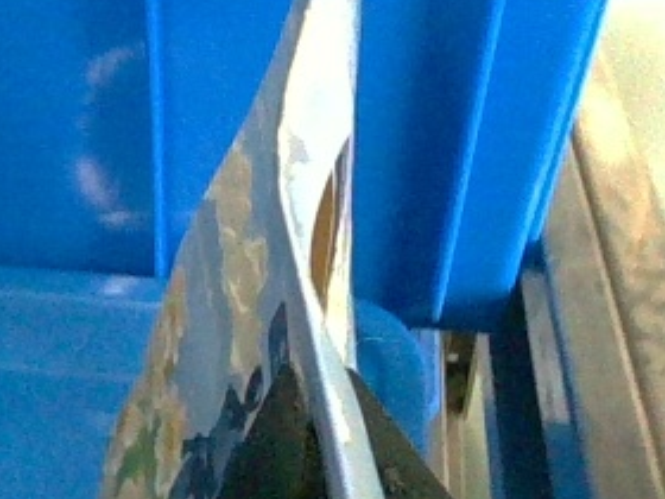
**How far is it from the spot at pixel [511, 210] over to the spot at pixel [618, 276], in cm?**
8.7 cm.

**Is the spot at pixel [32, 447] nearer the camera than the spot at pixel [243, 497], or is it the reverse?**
The spot at pixel [243, 497].

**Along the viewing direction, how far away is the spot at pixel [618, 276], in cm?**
39.3 cm.

